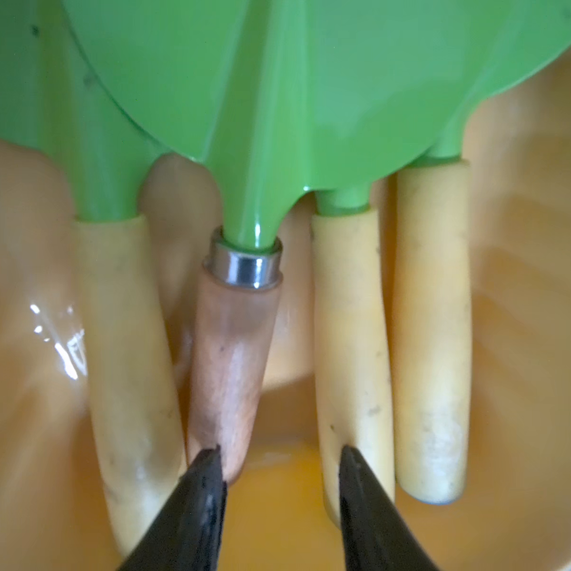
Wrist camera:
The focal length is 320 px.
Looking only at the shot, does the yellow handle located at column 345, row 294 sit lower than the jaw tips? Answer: No.
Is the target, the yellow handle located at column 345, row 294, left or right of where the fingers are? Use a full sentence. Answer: The side of the gripper that the yellow handle located at column 345, row 294 is on is the right.
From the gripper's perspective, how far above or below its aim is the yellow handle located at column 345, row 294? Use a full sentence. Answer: Relative to where the jaws point in the wrist view, the yellow handle located at column 345, row 294 is 5.1 cm up.
